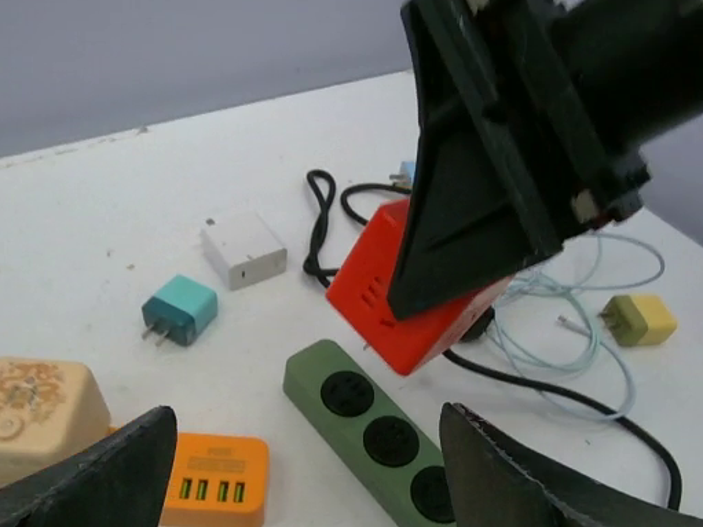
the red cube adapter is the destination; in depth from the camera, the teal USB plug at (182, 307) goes closer
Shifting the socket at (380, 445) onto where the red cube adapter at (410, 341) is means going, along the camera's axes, 0.5 centimeters right, 6.9 centimeters up and 10.6 centimeters back.
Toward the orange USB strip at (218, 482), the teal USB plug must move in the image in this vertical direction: down.
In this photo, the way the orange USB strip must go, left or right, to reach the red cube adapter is right.
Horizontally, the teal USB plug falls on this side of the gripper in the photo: left
